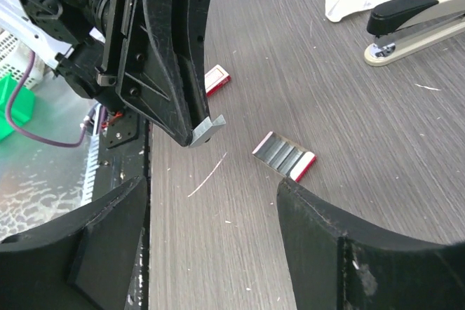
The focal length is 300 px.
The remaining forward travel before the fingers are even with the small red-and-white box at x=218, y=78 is 12.3 in.
